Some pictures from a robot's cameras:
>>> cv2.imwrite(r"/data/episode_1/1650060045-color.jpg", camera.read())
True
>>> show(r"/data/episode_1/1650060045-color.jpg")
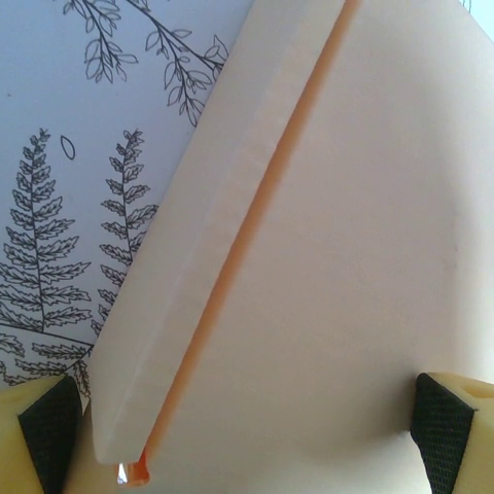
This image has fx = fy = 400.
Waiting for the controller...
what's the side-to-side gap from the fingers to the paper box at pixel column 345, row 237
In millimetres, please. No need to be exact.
Right 20 millimeters.

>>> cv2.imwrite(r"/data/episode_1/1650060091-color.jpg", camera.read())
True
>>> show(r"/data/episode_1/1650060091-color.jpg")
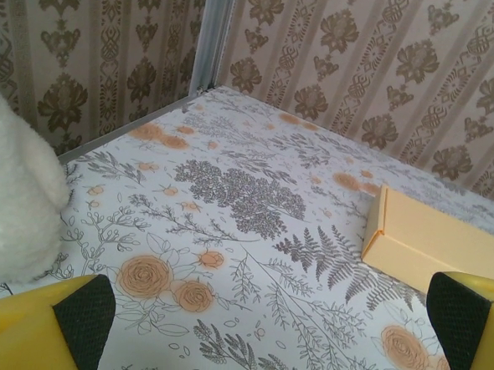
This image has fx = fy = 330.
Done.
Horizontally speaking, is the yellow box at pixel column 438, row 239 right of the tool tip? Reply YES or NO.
YES.

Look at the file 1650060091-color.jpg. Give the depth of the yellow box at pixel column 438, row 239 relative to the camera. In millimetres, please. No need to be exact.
333 millimeters.

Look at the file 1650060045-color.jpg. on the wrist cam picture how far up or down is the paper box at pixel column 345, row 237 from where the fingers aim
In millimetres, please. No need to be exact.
Up 39 millimeters.

